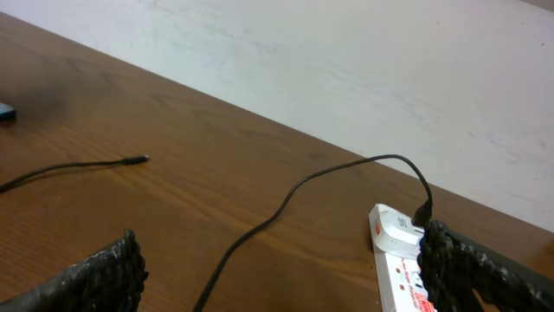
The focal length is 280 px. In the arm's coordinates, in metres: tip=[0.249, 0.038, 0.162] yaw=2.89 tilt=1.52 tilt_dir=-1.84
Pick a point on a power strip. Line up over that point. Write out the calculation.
Power strip: at (394, 239)
Going straight down, the gripper lands: below the image
Offset right in the image ≈ 0.180 m
Offset up in the image ≈ 0.174 m
Image right, in the arm's axes = (cos(yaw), sin(yaw)) = (cos(2.89), sin(2.89)) = (-0.969, 0.249)
Image up, in the arm's axes = (-sin(yaw), cos(yaw)) = (-0.249, -0.969)
Move = offset right · image right + offset up · image up = 0.180 · (-0.969, 0.249) + 0.174 · (-0.249, -0.969) = (-0.218, -0.124) m
Goal = tip + move = (0.249, 0.038) + (-0.218, -0.124) = (0.031, -0.086) m
Distance to move = √((-0.218)² + (-0.124)²) = 0.251 m
Lined up already (within 0.02 m)? 0.251 ≥ 0.02, so no
